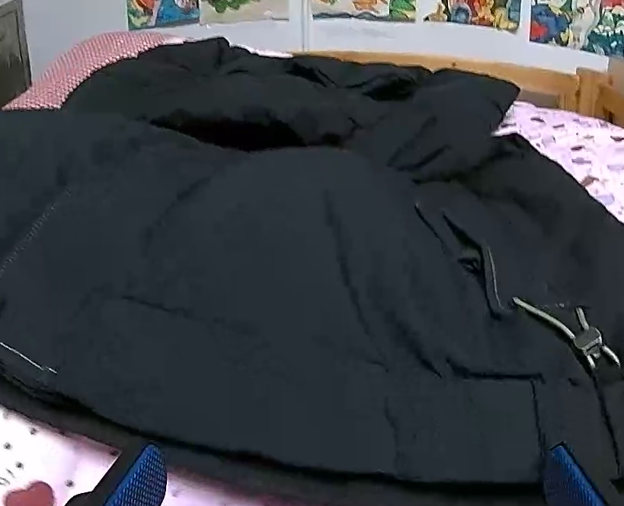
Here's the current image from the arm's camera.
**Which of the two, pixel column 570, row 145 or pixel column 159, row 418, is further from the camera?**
pixel column 570, row 145

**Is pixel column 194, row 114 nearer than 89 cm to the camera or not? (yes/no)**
yes

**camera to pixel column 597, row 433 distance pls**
11.9 cm

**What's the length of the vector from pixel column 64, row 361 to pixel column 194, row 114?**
29.7 cm

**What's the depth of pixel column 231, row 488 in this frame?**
14.8 cm

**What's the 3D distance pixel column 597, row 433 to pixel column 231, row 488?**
12.4 cm

